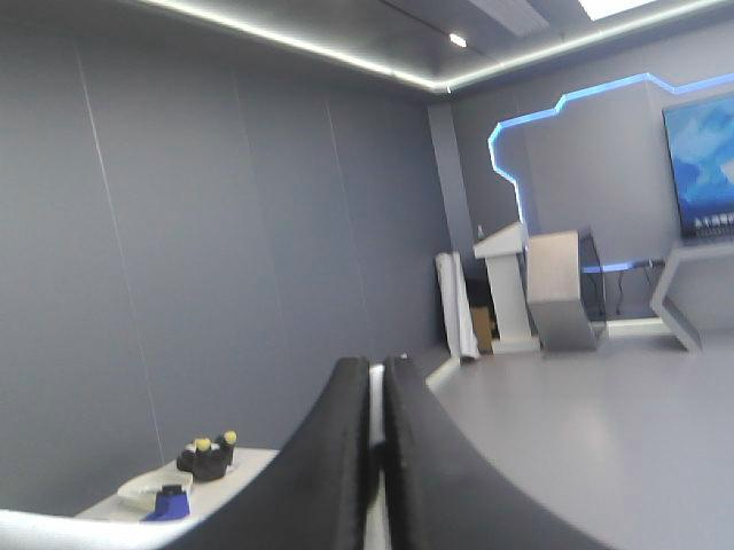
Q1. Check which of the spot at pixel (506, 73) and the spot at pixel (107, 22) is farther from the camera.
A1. spot at pixel (506, 73)

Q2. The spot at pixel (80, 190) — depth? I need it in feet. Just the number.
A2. 4.9

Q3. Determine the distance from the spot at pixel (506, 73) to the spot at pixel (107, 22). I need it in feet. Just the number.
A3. 6.4

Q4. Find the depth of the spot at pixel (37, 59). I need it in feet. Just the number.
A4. 4.6

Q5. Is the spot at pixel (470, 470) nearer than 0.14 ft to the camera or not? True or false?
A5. false

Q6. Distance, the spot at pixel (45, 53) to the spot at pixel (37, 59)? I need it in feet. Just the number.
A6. 0.1

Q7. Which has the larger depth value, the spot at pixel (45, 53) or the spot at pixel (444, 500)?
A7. spot at pixel (45, 53)

